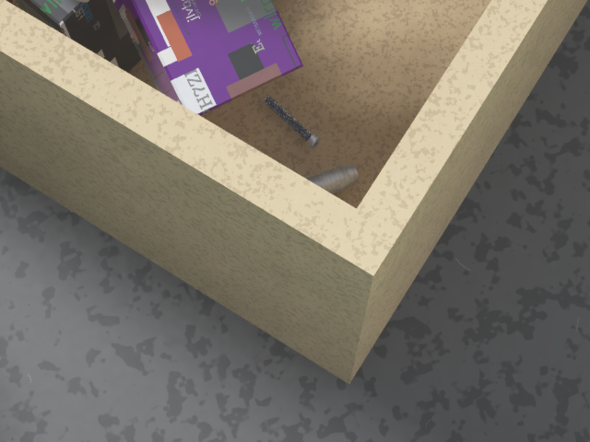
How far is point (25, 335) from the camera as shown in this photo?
448 mm

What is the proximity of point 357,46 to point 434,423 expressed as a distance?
157mm

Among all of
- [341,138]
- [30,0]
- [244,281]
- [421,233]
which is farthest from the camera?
[341,138]

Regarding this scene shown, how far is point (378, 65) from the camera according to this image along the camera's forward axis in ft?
1.56

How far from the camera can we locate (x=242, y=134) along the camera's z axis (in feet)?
1.53

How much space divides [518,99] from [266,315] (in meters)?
0.12

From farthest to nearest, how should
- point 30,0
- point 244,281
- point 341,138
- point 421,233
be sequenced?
1. point 341,138
2. point 30,0
3. point 244,281
4. point 421,233

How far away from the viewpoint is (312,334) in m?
0.39

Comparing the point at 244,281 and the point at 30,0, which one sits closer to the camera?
the point at 244,281

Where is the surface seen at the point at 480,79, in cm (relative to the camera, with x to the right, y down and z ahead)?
(4.7, -3.6, 29.3)

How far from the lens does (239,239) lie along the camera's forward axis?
0.33 metres

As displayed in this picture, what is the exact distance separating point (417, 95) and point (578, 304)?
106mm

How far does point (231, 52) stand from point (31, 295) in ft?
0.47

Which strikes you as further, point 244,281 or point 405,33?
point 405,33

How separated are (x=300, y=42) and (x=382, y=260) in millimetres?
217

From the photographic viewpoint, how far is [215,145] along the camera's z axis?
0.945 ft

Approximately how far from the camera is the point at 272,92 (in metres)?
0.47

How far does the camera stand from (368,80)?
0.47m

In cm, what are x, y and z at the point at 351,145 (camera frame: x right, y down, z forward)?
(2.3, -3.0, 46.6)

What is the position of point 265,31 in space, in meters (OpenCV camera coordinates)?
(-0.009, -0.061, 0.374)

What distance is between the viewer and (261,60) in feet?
1.23

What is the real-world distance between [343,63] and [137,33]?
0.389 feet

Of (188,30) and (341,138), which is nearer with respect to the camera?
(188,30)
